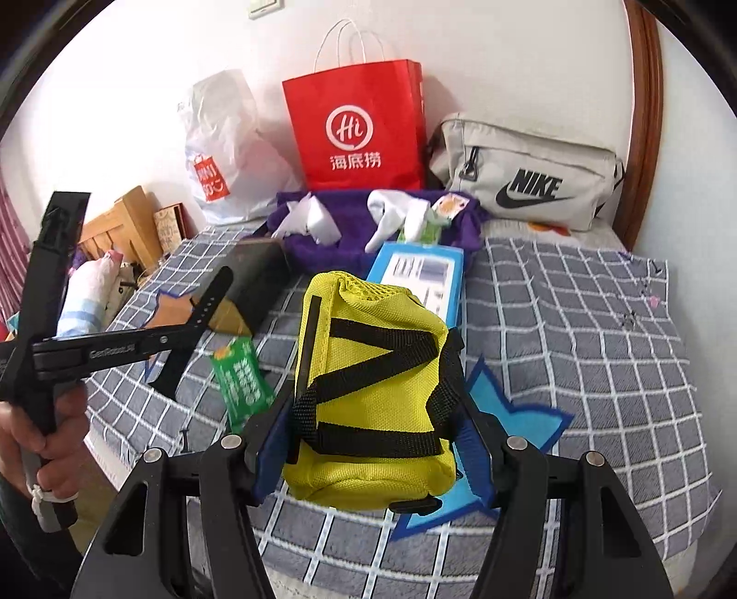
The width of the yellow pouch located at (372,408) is 58 mm.
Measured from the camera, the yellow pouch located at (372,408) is 101 mm away.
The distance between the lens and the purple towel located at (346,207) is 498 mm.
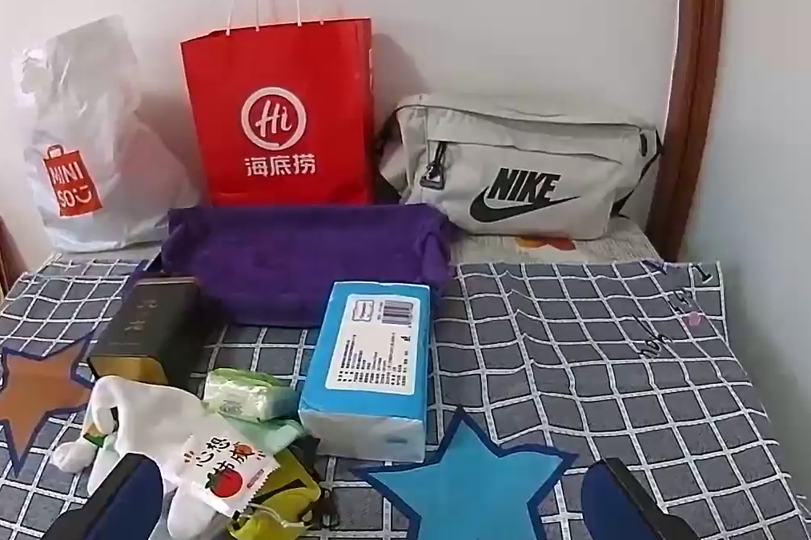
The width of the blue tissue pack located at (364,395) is 89 mm.
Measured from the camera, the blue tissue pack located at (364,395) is 347 mm away.
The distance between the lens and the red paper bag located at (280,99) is 568 mm.
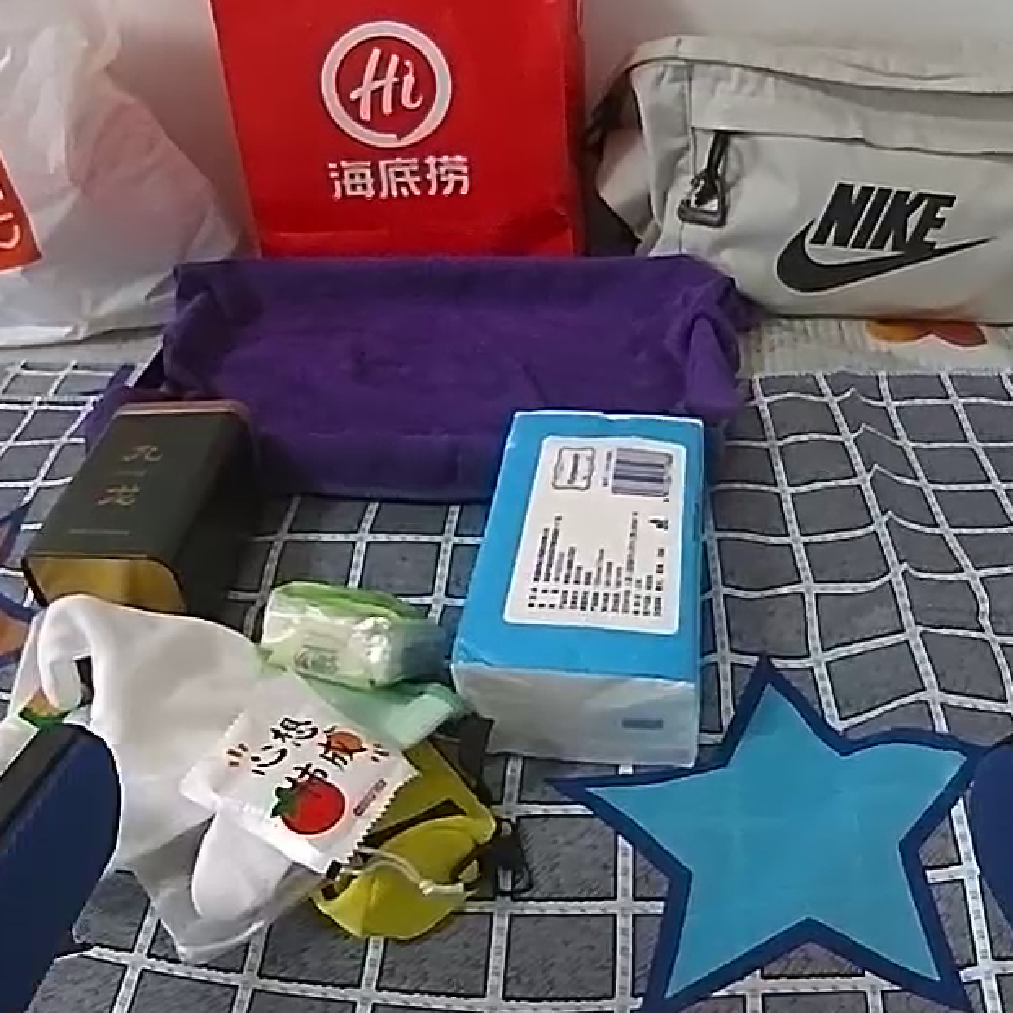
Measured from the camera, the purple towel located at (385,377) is 608 mm away.
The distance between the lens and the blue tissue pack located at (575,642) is 356 mm.
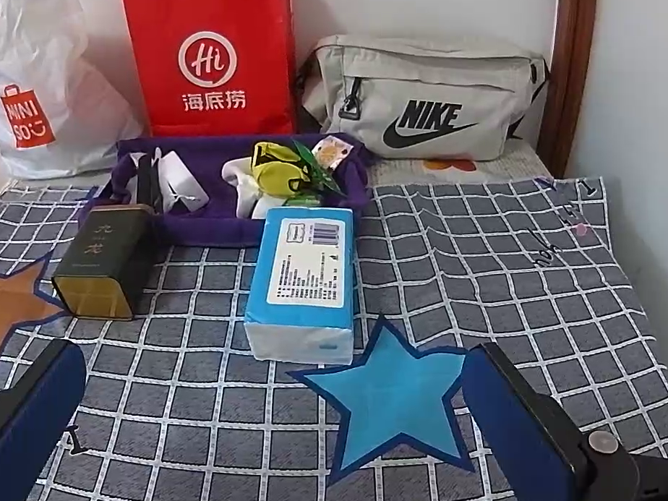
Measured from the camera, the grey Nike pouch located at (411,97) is 598 mm away.
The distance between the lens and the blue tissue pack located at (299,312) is 358 mm.
